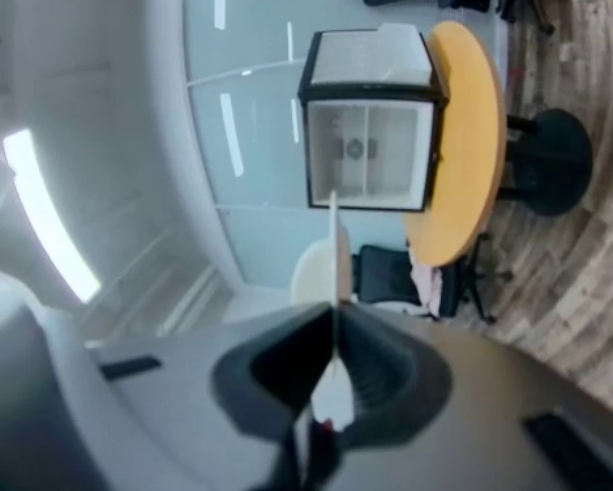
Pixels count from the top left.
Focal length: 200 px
In terms of depth, which comes first from the camera: the spot at <252, 281> or the spot at <382, 257>?
The spot at <382, 257>.
what is distance of the spot at <403, 302> to the camera
Approximately 1.46 m.
Could you estimate how far the spot at <476, 192> is from the camera?
Approximately 0.33 m.
At what distance from the camera does the spot at <181, 290> appear?
Approximately 2.39 m.
depth from camera for the spot at <458, 256>
Approximately 0.46 m.
